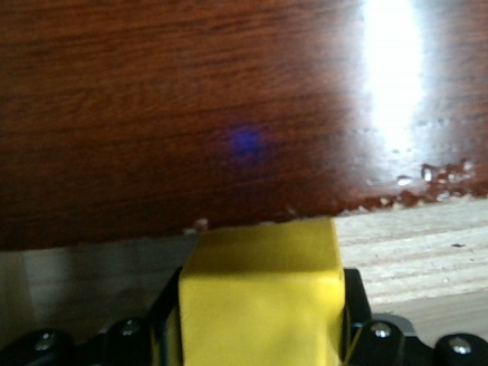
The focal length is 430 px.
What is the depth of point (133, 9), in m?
0.099
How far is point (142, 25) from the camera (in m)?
0.100
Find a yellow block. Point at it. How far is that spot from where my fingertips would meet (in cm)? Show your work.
Where the fingertips would meet: pixel (270, 292), depth ≈ 16.4 cm
Yellow block: pixel (262, 289), depth ≈ 12.9 cm
Forward = object depth − fingertip depth = 12.9 − 16.4 = -3.5 cm
Right of the fingertips ≈ 0.0 cm
Down from the fingertips ≈ -1.4 cm
Total distance = √(forward² + right² + down²) = √((-3.5)² + 0.0² + (-1.4)²) = 3.8 cm
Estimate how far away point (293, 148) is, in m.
0.103
